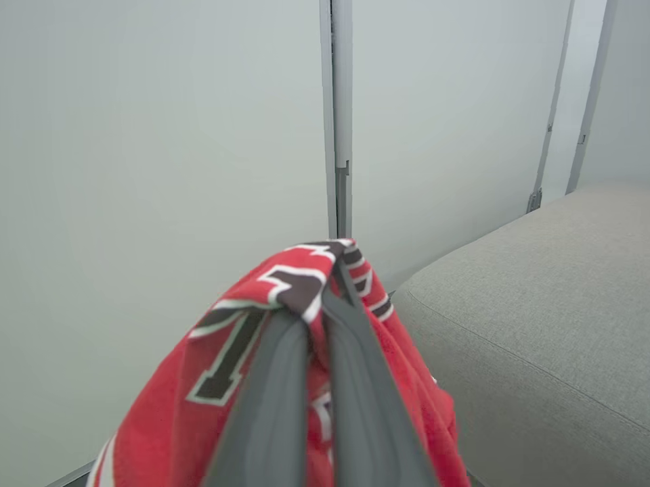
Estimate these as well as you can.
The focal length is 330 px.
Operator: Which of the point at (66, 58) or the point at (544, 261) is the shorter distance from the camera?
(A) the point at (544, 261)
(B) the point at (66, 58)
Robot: B
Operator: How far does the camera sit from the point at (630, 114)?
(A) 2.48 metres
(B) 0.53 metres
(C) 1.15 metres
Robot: C
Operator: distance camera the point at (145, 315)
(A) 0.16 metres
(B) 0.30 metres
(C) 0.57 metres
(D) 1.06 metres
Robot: C
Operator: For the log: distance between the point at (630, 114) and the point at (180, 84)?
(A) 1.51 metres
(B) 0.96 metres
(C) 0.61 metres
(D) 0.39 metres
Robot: A
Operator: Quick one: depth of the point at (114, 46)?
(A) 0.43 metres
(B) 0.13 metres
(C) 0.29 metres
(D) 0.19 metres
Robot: A
